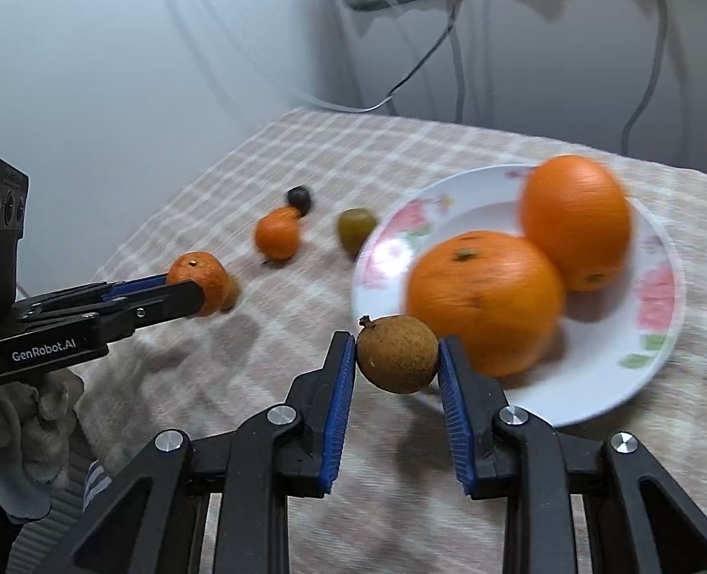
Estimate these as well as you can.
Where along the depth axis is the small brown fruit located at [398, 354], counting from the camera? 11.4 centimeters
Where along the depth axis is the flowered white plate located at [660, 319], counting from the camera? 13.2 centimeters
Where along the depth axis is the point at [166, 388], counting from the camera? 23.5 centimeters
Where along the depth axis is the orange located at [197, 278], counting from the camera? 20.0 centimeters
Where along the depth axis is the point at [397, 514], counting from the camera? 14.7 centimeters
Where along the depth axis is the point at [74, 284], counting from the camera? 38.5 centimeters
